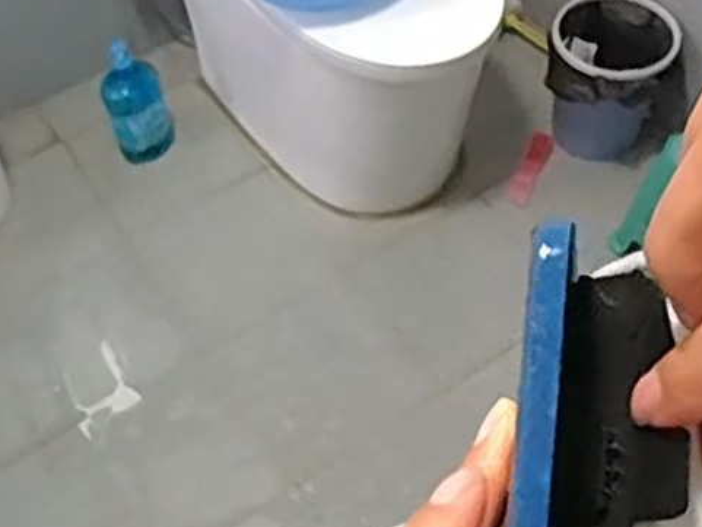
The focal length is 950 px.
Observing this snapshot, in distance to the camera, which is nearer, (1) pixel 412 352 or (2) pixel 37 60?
(1) pixel 412 352

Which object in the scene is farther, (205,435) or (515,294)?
(515,294)

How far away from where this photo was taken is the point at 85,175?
5.395ft

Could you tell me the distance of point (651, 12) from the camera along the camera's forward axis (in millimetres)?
1596

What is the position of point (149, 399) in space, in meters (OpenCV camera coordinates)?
(-0.315, 0.212, 1.474)

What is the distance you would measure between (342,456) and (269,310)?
308mm

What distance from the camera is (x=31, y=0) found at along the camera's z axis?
1.630m

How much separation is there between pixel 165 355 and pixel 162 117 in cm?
40.8

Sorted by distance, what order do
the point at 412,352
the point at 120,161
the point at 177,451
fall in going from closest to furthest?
the point at 177,451 < the point at 412,352 < the point at 120,161

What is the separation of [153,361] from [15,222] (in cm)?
34.2

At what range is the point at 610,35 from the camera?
65.08 inches

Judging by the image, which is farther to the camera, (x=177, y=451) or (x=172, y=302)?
(x=172, y=302)

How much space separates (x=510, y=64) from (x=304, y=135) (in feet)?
1.573

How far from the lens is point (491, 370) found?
1.303m

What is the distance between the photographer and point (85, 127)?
1.713 m

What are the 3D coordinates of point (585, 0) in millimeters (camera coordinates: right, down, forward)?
(396, -443, 1607)

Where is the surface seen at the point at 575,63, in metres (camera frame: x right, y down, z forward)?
(0.364, -0.324, 1.544)

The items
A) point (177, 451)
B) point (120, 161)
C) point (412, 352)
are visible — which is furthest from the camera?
point (120, 161)

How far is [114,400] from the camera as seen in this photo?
1455mm

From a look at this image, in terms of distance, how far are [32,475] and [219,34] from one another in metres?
0.770

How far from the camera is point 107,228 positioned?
63.43 inches

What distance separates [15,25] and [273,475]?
89.6cm

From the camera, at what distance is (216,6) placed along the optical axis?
1556 millimetres
